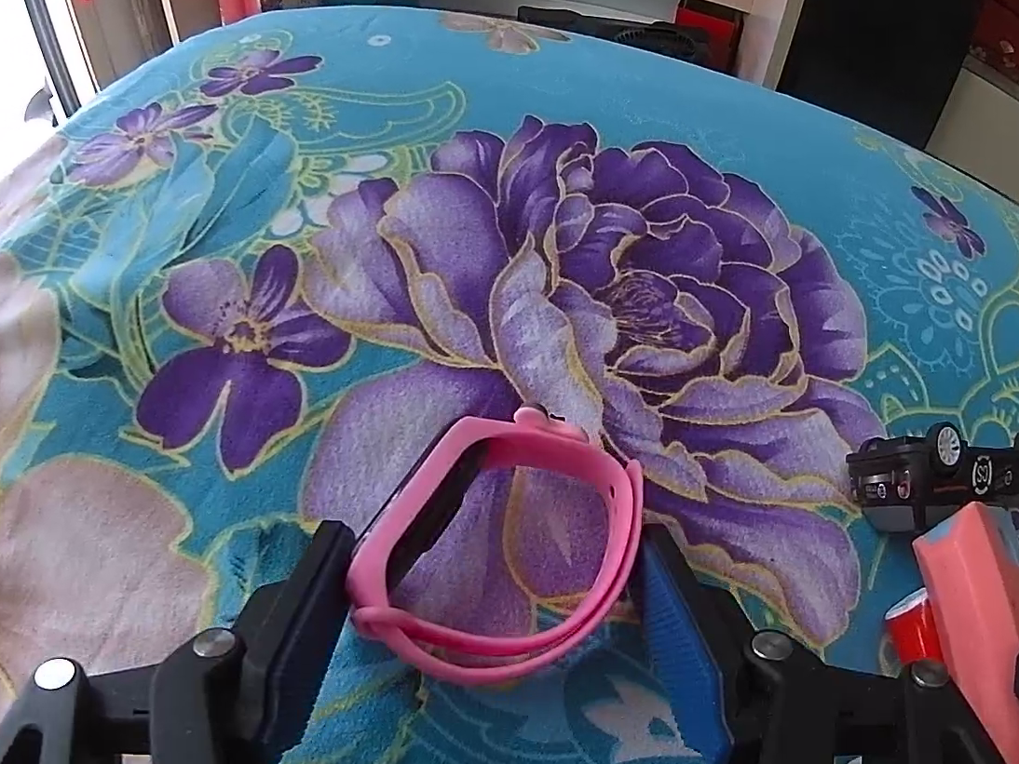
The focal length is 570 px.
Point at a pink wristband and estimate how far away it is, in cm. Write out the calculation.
Position in the image: (540, 441)
Edge pixels: (401, 486), (605, 615)
Span in pixels = sqrt((605 - 401)^2 + (615 - 486)^2) = 241 px
True span ≈ 4.8 cm
Distance from the camera = focal length * true span / span in pixels = 570 * 4.8 / 241 = 11.4 cm
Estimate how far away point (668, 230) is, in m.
0.192
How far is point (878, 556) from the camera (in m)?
0.126
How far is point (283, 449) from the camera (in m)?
0.139
